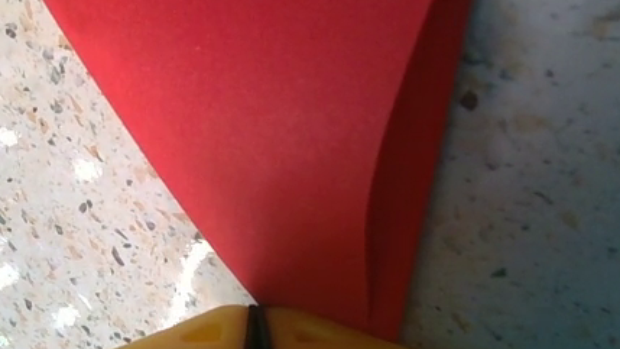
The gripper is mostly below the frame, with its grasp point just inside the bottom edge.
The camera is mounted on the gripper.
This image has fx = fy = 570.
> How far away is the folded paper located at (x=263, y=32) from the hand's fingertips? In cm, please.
5.1 cm
